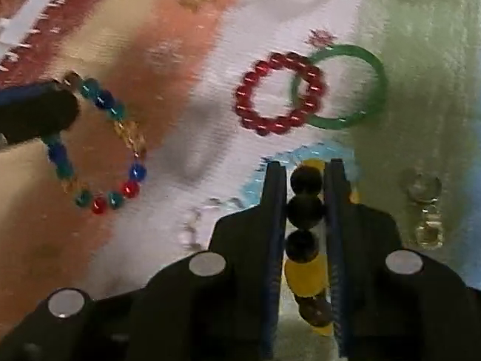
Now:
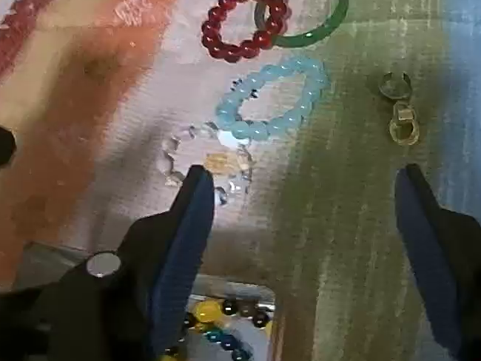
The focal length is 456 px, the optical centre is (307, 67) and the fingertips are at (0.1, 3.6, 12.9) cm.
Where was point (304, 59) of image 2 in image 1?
[337, 145]
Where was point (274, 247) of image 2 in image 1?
[289, 334]
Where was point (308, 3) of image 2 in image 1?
[345, 82]
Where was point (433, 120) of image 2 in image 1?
[458, 227]
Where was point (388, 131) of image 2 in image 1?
[414, 232]
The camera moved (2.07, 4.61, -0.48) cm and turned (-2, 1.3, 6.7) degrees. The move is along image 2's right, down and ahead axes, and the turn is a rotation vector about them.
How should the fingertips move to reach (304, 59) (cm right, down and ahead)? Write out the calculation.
Same point in image 1: (337, 145)
Lens distortion: small
With the camera's turn undone = (337, 145) rotated by (2, -1.3, -6.7) degrees = (334, 125)
Disparity in y = 125 - 59 = 66 px
Pixels from centre = 125 - 67 = 58 px
Depth = (focal length * move down - pixels from centre * move ahead) / disparity = (456 * 4.61 - 58 * (-0.48)) / 66 = (2102.16 - (-27.84)) / 66 = 2130 / 66 = 32.3 cm
Right of the camera = (x - centre x) * depth / focal length = (304 - 307) * 32.3 / 456 = -0.2 cm
Down from the camera = (y - centre y) * depth / focal length = (59 - 67) * 32.3 / 456 = -0.6 cm
Offset = (right, down, depth) - fingertips = (-0.2, -0.6, 32.3) - (0.1, 3.6, 12.9) = (-0.3, -4.2, 19.4) cm
Between the fingers? no
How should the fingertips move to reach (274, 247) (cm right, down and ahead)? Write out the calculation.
Same point in image 1: (289, 334)
Lens distortion: too large to triangulate
Depth ≈ 24.2 cm
Right of the camera ≈ -1.9 cm
Down from the camera ≈ 10.2 cm
Offset = (right, down, depth) - fingertips = (-1.9, 10.2, 24.2) - (0.1, 3.6, 12.9) = (-2.0, 6.6, 11.3) cm
Between the fingers? no
